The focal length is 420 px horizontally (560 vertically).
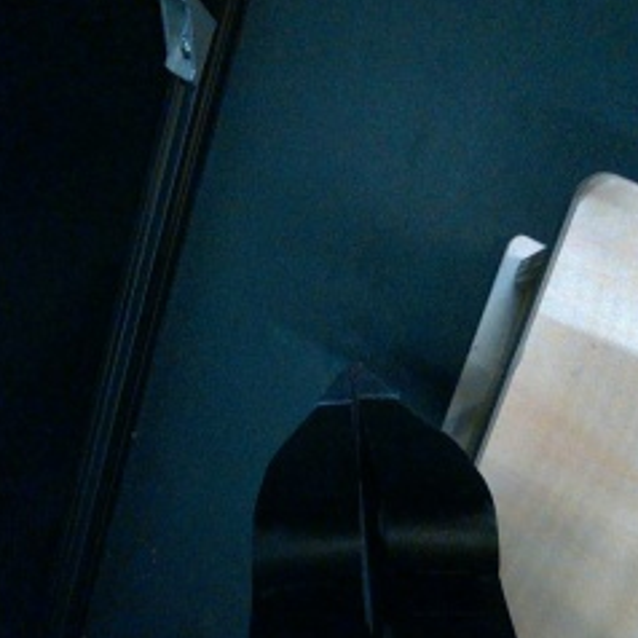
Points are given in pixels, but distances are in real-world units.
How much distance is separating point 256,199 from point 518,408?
0.590ft

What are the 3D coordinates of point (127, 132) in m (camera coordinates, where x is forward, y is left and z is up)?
(0.230, 0.104, 0.076)

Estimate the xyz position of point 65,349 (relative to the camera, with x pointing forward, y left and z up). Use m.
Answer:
(0.233, 0.140, -0.013)

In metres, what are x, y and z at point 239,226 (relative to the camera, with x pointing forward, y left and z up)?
(0.254, 0.047, 0.042)

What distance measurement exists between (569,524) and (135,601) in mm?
268

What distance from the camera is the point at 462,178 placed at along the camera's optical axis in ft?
0.731

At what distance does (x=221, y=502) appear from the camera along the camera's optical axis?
26.0cm

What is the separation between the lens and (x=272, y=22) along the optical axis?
0.246 metres

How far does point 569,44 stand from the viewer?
0.209 metres

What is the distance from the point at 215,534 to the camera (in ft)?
0.855

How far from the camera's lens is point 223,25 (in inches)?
9.59

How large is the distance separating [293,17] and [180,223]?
11.3cm

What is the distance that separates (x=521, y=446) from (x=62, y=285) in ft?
0.721

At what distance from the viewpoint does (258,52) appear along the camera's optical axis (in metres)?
0.249

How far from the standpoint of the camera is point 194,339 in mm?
262

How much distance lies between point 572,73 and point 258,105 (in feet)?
0.554

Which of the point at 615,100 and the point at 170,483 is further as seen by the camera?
the point at 170,483

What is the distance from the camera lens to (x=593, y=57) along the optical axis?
20.6 cm

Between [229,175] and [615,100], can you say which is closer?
[615,100]

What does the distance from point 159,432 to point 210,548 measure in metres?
0.063

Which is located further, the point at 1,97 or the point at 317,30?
the point at 317,30
